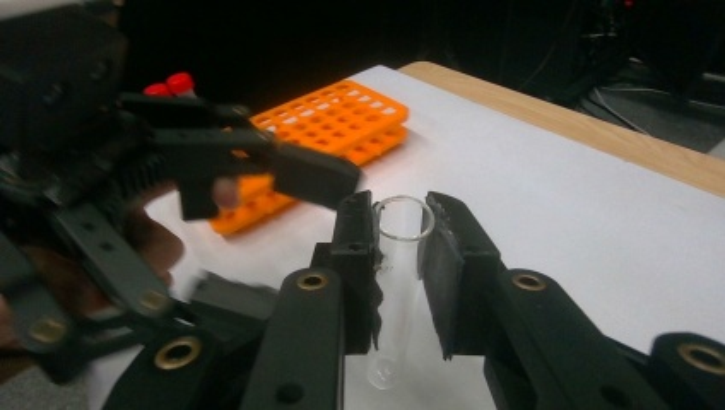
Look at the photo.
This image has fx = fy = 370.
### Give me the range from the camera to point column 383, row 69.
Roughly 61.5 cm.

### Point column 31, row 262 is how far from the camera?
Roughly 10.6 cm.

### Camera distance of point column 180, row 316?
Roughly 10.4 cm.

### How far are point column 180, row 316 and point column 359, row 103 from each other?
Roughly 36.3 cm.

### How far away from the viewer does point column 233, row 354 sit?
Roughly 6.0 cm.

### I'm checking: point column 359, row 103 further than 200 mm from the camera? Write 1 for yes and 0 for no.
1

